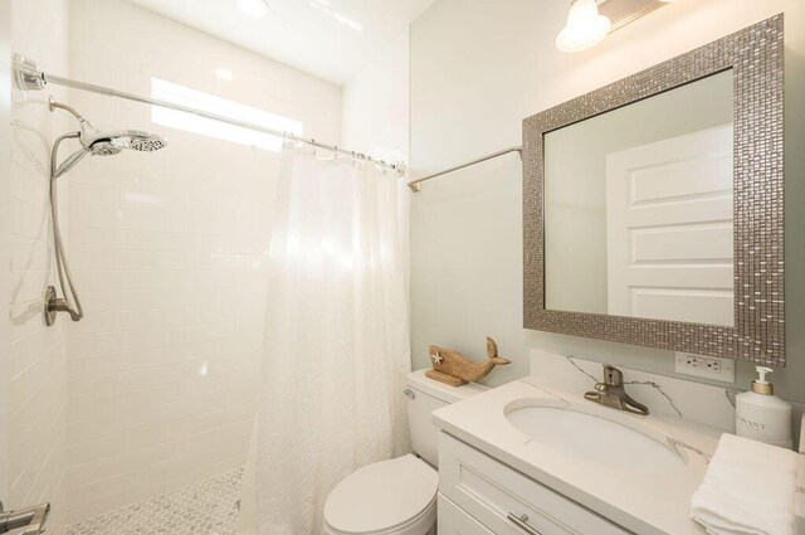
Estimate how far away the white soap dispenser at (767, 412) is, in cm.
74.6
